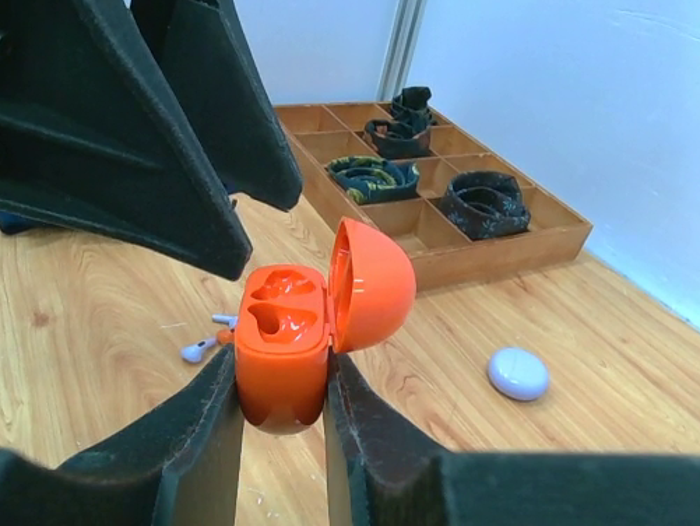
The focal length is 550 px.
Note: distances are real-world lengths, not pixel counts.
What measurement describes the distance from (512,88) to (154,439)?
773mm

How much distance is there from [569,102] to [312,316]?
672mm

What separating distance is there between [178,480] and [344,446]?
27mm

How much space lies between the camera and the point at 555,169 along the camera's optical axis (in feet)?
2.398

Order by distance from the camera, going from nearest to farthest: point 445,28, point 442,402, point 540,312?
point 442,402
point 540,312
point 445,28

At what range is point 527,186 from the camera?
2.207 ft

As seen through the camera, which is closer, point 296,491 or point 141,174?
point 141,174

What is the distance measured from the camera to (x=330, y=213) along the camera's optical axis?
60.0 cm

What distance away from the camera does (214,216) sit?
14.5cm

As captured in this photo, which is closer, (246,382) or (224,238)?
(246,382)

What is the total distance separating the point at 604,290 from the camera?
2.017 feet

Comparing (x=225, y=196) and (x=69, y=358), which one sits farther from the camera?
(x=69, y=358)

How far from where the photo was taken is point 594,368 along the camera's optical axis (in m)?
0.505

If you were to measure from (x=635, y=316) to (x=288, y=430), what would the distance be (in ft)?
1.837

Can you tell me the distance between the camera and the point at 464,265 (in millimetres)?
551

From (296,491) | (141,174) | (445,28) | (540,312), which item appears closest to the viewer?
(141,174)

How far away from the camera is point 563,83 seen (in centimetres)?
69.9

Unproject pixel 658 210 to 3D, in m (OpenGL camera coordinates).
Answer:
(0.343, 0.058, -0.632)

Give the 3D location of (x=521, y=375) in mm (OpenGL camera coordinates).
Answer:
(139, -92, -449)

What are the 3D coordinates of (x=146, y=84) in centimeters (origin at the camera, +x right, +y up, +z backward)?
(-4.8, 4.2, -12.7)

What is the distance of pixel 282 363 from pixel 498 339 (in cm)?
43.4

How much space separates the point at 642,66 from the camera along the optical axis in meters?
0.619

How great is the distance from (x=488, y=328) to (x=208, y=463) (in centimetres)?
46.2
